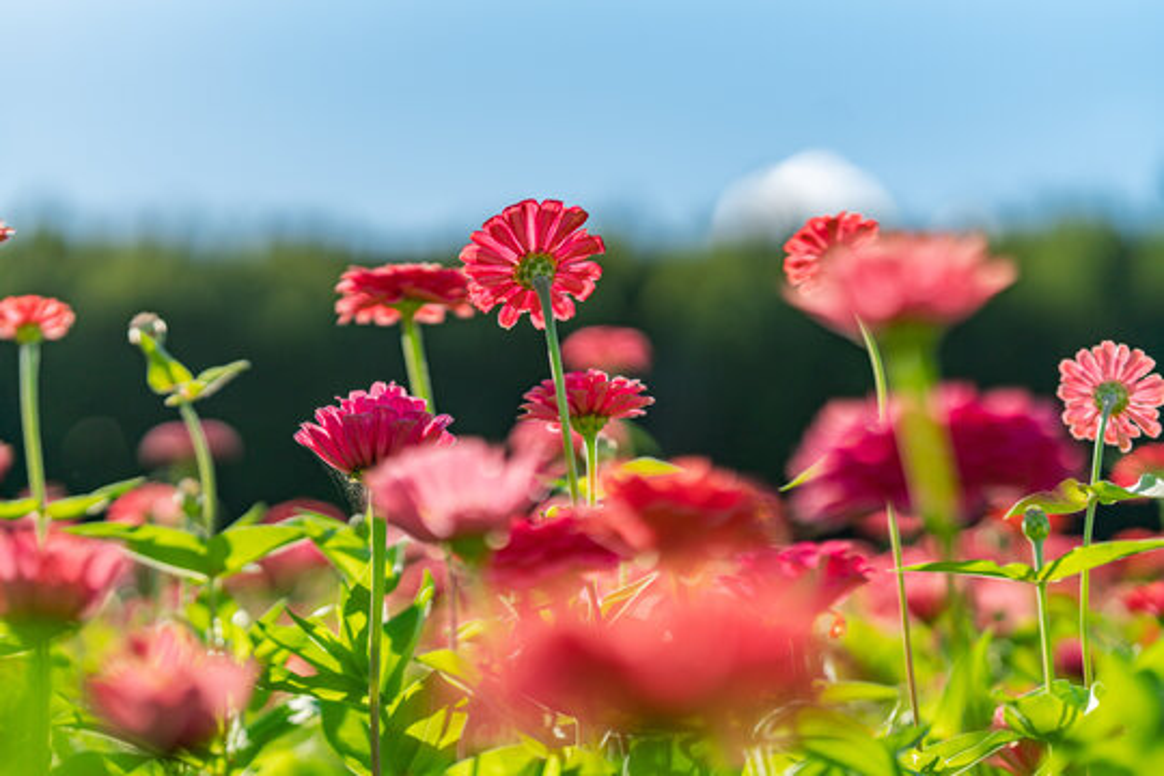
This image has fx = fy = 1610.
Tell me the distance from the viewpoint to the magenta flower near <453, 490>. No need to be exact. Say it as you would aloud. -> fifty-six centimetres
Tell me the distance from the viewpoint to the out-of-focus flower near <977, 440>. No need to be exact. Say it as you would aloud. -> fifty-six centimetres
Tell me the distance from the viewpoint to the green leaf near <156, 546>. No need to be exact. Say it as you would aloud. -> eighty-one centimetres
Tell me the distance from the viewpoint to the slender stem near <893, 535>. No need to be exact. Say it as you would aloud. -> seventy-two centimetres
